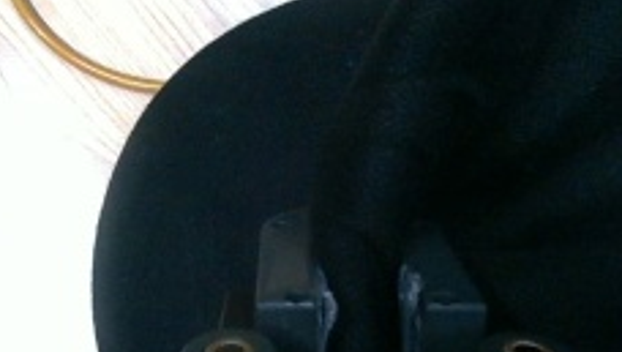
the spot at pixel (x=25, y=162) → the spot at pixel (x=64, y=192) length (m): 0.020
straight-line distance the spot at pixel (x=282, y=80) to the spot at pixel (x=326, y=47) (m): 0.015
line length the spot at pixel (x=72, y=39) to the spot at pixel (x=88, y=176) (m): 0.059
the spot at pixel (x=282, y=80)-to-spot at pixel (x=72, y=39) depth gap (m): 0.078
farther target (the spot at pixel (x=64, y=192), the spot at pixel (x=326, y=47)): spot at pixel (x=64, y=192)
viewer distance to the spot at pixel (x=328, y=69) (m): 0.171
